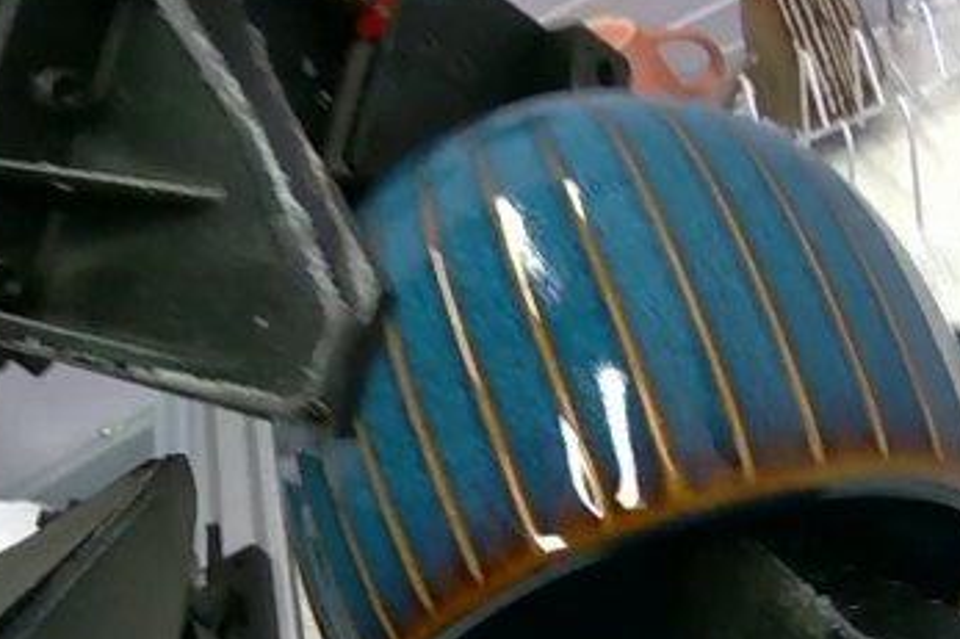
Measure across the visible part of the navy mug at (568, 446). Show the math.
Actual size ≈ 7.6 cm
Opposite edges: (301, 573), (919, 282)
Apparent size = √((919 - 301)² + (573 - 282)²) = 683 px
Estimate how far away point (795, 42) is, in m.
0.541
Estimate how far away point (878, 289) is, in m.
0.113
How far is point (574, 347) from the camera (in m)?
0.107
